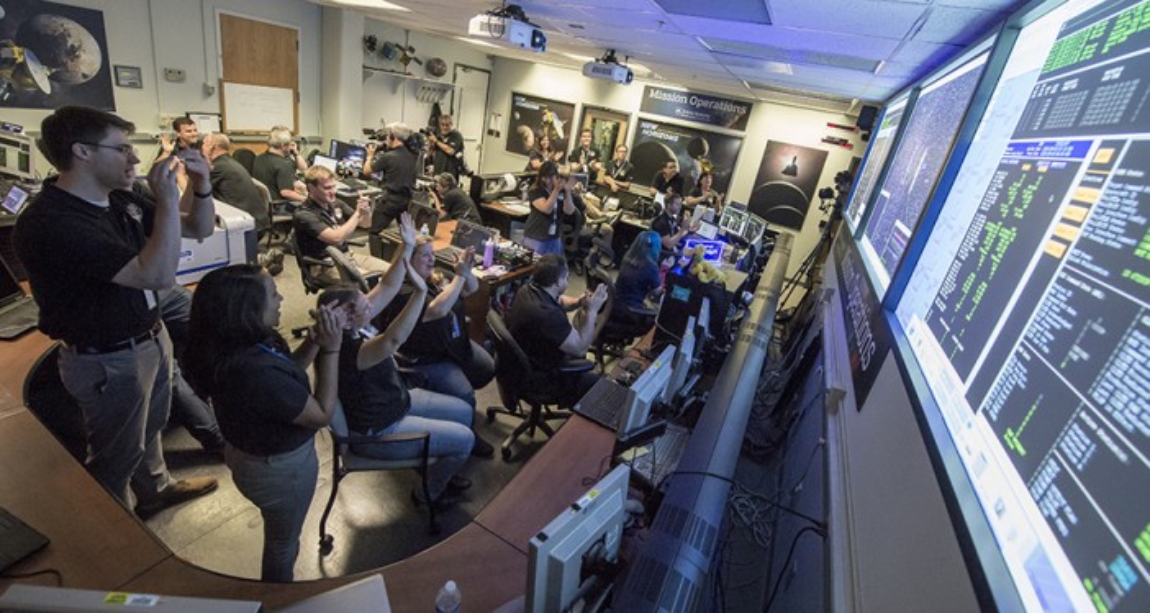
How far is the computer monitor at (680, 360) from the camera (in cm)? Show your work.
Edge pixels: (695, 316), (671, 402)
Real size ≈ 37.0 cm
Size in pixels = √((695 - 671)² + (402 - 316)²) = 89 px
Focal length ≈ 510 px
Depth = focal length × real size / size in pixels = 510 × 37.0 / 89 = 212.0 cm
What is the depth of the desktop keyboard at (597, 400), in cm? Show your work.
Edge pixels: (574, 405), (619, 428)
Real size ≈ 23.9 cm
Size in pixels = √((619 - 574)² + (428 - 405)²) = 51 px
Depth = focal length × real size / size in pixels = 510 × 23.9 / 51 = 239.0 cm
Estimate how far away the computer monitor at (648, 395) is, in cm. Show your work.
Edge pixels: (674, 345), (620, 435)
Real size ≈ 35.1 cm
Size in pixels = √((674 - 620)² + (435 - 345)²) = 105 px
Depth = focal length × real size / size in pixels = 510 × 35.1 / 105 = 170.5 cm
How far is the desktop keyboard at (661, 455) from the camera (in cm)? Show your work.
Edge pixels: (637, 474), (686, 428)
Real size ≈ 28.2 cm
Size in pixels = √((686 - 637)² + (474 - 428)²) = 67 px
Depth = focal length × real size / size in pixels = 510 × 28.2 / 67 = 214.7 cm
